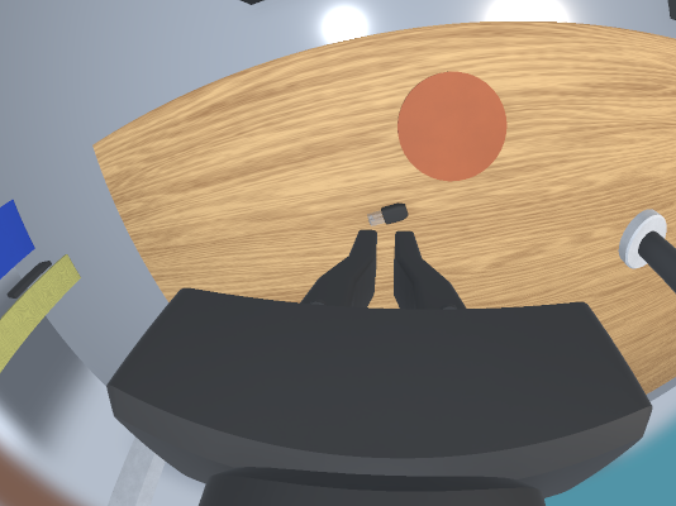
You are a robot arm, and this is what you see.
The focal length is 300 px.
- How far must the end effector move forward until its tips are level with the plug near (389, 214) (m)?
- Around 0.150 metres forward.
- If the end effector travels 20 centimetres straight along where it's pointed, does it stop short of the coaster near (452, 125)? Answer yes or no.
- no
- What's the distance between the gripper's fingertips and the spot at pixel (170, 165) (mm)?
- 290 millimetres from the fingertips.
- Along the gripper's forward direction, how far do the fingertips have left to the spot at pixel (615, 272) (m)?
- 0.176 metres in the pointing direction.
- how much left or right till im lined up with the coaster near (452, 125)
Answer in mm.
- That's 58 millimetres to the right.
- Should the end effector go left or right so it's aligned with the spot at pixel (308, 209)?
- From what I can see, left.
